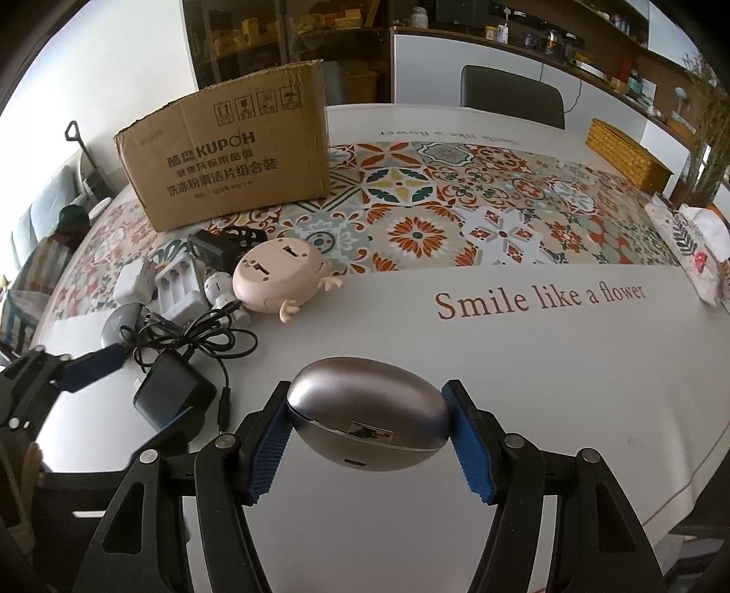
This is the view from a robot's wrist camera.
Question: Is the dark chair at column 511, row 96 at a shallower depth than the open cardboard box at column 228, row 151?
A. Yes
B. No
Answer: B

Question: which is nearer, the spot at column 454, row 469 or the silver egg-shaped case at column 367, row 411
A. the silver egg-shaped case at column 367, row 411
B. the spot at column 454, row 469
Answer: A

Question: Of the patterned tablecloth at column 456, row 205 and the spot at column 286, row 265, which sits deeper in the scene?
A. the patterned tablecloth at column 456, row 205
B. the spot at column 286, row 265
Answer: A

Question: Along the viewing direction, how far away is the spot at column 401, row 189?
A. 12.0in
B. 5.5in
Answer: A

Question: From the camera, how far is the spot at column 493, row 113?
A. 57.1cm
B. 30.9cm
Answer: A

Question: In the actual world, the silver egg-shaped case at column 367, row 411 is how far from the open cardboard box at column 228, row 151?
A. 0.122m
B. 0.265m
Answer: B

